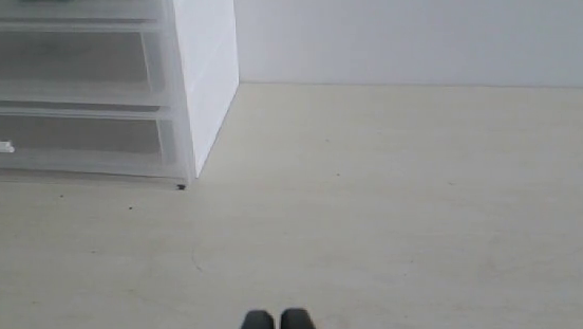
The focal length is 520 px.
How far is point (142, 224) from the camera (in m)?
0.441
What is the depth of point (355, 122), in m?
0.587
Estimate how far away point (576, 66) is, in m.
0.623
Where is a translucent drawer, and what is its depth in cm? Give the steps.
Location: (15, 65)
Endpoints: (55, 100), (56, 32)
Apparent size = sqrt((56 - 55)^2 + (100 - 32)^2) = 68 px
Real size ≈ 5.7 cm
Distance from the camera = focal length * real size / apparent size = 520 * 5.7 / 68 = 43.6 cm
